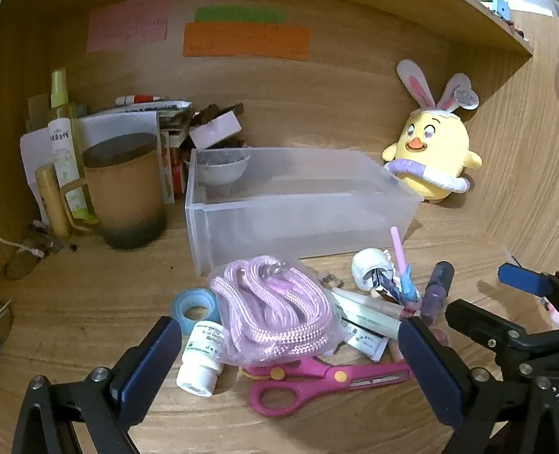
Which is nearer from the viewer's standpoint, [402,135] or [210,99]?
[210,99]

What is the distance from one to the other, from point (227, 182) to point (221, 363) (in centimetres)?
26.6

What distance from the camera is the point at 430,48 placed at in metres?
0.383

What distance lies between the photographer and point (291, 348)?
14.6 cm

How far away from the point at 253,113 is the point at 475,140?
42.5 cm

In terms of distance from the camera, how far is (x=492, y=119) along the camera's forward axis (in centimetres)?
33.2

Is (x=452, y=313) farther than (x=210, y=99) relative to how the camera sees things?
No

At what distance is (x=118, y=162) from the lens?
20.8 cm

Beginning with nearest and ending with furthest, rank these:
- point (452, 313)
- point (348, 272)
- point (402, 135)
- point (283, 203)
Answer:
point (452, 313) < point (283, 203) < point (348, 272) < point (402, 135)

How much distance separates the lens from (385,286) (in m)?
0.212

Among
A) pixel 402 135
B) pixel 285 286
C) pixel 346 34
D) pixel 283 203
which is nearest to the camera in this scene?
pixel 285 286

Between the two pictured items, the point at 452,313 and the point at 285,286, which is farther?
the point at 285,286

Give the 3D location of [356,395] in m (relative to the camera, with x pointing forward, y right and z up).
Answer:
(0.153, 0.055, -0.121)

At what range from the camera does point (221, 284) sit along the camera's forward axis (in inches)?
7.80

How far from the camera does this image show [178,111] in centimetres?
29.0

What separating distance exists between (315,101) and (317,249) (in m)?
0.293

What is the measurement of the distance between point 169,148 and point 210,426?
318 mm

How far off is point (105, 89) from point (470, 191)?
695 mm

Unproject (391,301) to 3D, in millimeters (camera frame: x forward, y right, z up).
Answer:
(214, 101, -67)

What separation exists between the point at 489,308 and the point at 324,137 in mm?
396

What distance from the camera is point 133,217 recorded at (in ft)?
0.815

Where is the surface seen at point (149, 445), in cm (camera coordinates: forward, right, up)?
(10.8, -8.7, -13.8)

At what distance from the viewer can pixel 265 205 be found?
222 millimetres
